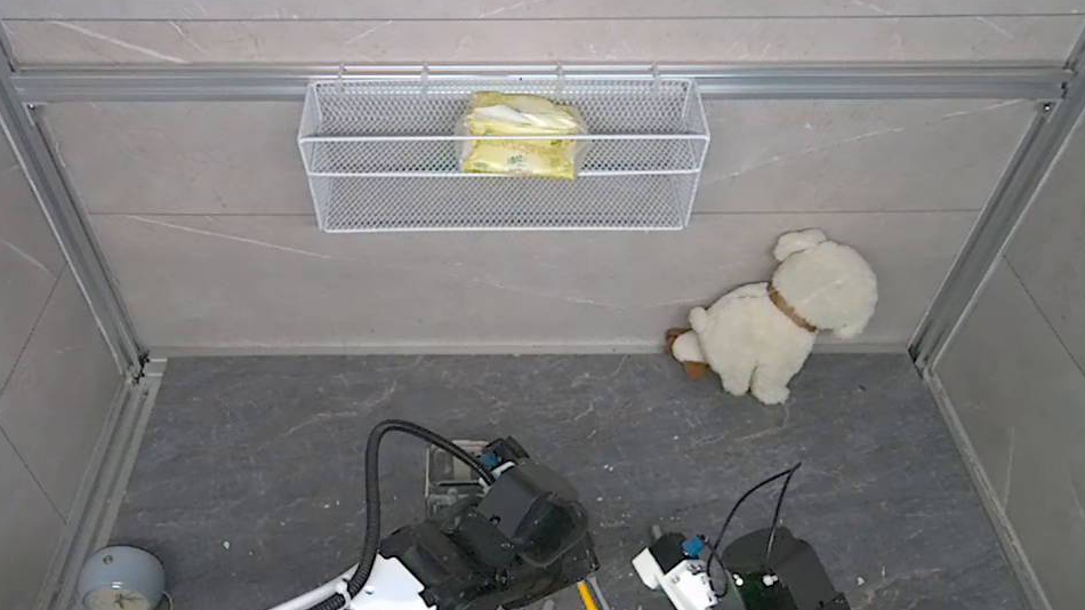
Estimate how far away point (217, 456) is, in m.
1.116
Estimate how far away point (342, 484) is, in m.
1.086
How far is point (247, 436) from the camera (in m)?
1.142
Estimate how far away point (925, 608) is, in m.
0.978
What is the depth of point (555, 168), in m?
0.877
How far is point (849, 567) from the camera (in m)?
1.010
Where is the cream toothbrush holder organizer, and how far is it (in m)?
(461, 479), 1.080 m
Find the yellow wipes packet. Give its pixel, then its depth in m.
(528, 134), 0.892 m
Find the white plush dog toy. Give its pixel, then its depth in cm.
(755, 338), 111.5 cm
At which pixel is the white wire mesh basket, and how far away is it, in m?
(642, 160), 0.907 m
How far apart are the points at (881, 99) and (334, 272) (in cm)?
71.7
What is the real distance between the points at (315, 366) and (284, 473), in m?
0.199
